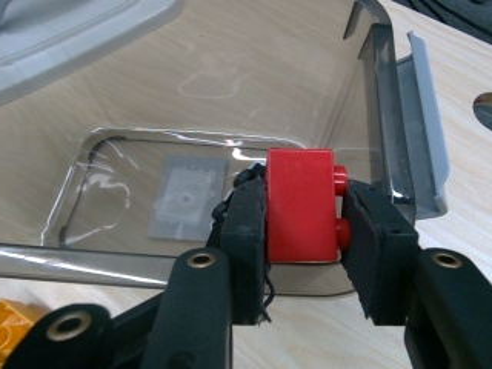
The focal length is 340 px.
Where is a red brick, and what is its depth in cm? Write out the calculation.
Location: (300, 205)
Endpoints: (305, 149), (305, 262)
Span in the image = 262 - 149 = 113 px
Actual span ~ 3.5 cm
Depth = focal length * actual span / span in the image = 340 * 3.5 / 113 = 10.5 cm
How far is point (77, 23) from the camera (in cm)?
33.4
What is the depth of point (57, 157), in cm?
27.2
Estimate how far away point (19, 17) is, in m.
0.335
